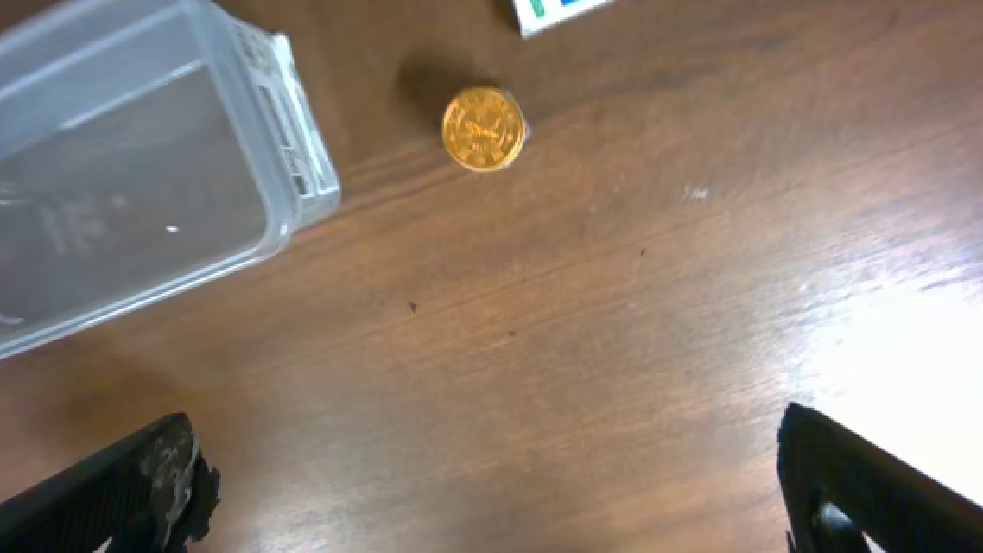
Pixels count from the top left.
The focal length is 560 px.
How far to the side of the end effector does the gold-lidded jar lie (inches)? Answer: right 0.3
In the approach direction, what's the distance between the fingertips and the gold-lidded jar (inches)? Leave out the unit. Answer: 7.6
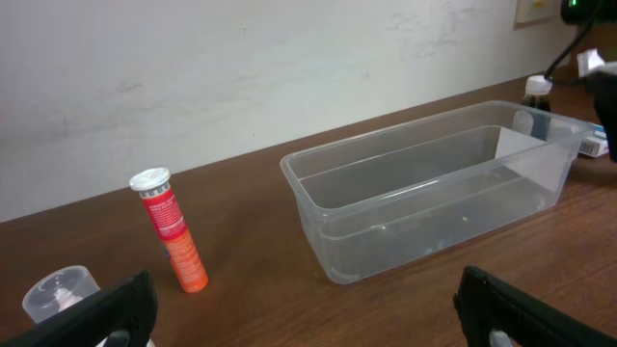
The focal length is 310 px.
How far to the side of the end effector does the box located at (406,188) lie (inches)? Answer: right 3.4
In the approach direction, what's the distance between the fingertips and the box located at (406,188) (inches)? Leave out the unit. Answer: 6.9
